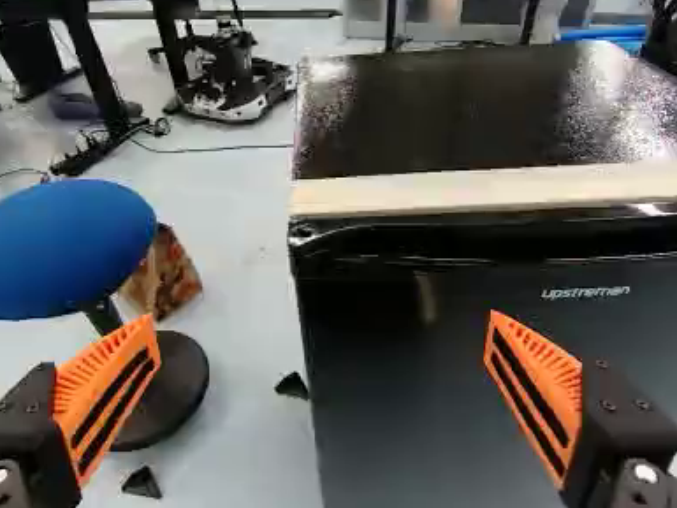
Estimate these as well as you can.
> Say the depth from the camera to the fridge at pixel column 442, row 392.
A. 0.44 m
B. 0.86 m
A
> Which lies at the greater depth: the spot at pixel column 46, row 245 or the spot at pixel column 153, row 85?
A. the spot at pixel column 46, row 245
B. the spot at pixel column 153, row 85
B
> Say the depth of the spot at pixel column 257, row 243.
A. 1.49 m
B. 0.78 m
A
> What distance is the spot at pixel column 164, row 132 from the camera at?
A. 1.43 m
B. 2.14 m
B
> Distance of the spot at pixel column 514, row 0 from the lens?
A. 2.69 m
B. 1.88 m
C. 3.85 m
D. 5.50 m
A
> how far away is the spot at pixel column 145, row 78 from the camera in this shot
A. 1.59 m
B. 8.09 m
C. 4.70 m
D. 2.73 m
D
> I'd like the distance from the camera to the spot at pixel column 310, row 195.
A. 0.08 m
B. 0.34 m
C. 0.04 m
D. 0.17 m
B
